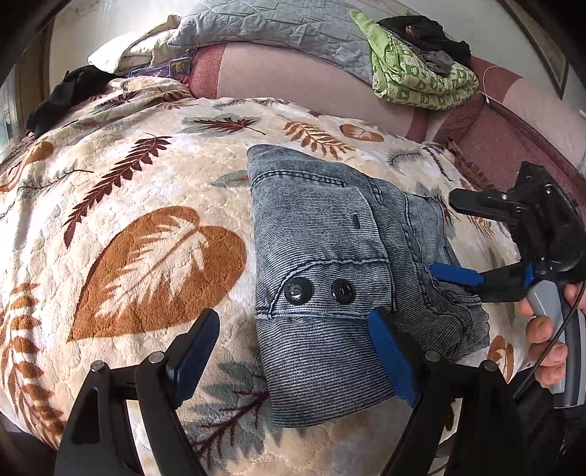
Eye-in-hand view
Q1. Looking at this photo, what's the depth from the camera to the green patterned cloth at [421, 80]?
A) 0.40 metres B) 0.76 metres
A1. A

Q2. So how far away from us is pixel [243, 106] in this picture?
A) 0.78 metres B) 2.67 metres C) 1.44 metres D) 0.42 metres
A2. D

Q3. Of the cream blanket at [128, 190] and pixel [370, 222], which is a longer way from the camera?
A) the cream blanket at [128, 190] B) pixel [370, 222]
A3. A

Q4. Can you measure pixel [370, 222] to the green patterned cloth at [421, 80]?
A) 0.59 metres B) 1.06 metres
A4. A

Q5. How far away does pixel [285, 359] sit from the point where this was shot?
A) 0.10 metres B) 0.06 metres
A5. A

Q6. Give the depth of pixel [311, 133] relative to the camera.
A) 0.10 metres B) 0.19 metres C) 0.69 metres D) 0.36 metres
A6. D

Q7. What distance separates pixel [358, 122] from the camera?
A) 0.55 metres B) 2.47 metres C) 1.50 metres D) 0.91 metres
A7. A

